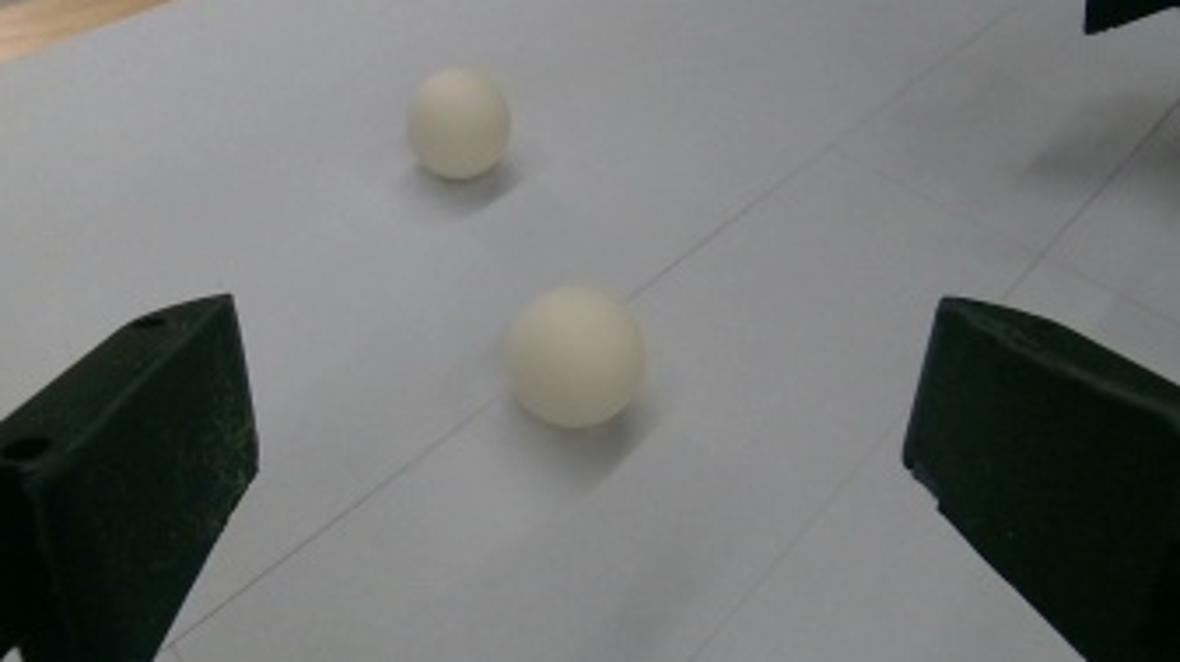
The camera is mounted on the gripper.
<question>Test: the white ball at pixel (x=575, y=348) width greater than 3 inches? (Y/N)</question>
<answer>N</answer>
